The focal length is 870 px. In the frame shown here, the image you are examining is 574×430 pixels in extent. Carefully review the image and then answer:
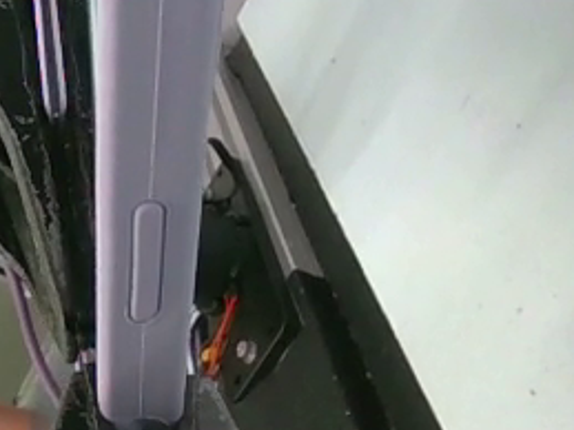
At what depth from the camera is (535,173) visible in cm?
36.8

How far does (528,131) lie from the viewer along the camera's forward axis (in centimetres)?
38.0

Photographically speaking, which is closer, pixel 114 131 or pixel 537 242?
pixel 114 131

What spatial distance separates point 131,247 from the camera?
3.91 inches

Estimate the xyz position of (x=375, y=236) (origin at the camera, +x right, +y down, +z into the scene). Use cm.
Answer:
(4.4, 1.2, 45.7)

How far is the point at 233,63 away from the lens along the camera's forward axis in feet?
2.444

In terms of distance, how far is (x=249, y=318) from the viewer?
52.1cm

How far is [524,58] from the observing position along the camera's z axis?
1.315 feet

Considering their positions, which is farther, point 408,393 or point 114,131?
point 408,393

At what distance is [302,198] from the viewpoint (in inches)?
21.74

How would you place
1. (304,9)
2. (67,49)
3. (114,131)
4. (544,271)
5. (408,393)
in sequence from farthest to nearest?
1. (304,9)
2. (408,393)
3. (544,271)
4. (67,49)
5. (114,131)

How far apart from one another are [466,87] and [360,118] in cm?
9.5

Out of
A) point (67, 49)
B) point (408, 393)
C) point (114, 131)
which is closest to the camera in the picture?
point (114, 131)

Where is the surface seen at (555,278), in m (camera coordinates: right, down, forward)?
(0.098, 0.024, 0.337)

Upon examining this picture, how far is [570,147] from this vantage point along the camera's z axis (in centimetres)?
35.5

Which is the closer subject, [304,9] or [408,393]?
[408,393]

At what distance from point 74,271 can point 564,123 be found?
0.255 metres

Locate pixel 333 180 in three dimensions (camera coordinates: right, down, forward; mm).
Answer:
(25, -19, 516)

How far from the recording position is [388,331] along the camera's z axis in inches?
16.70

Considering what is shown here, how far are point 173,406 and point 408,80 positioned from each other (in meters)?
0.387

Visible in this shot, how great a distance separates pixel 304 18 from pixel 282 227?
0.176 m

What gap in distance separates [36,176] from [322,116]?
0.406 meters

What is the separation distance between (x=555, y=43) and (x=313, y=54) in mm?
241
